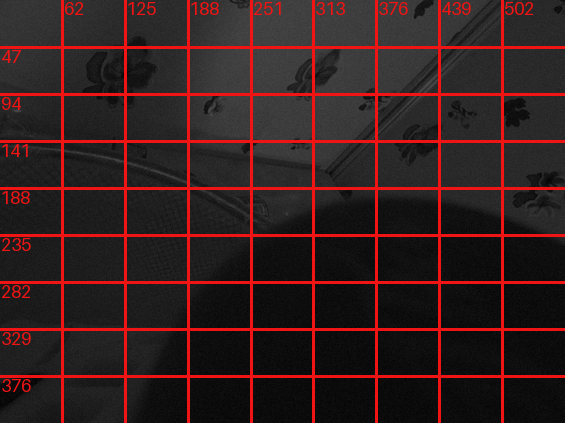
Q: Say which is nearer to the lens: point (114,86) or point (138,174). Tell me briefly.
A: In the comparison between point (114,86) and point (138,174), the closer to the camera is point (138,174).
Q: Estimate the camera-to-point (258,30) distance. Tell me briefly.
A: Seen from the camera, point (258,30) lies at a depth of 51.7 centimeters.
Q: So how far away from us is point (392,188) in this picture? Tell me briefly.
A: Looking through the camera, point (392,188) is about 86.4 centimeters away.
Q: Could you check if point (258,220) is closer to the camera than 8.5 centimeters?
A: No.
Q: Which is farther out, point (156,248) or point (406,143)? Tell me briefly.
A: From the camera's viewpoint, the farther of point (156,248) and point (406,143) is point (406,143).
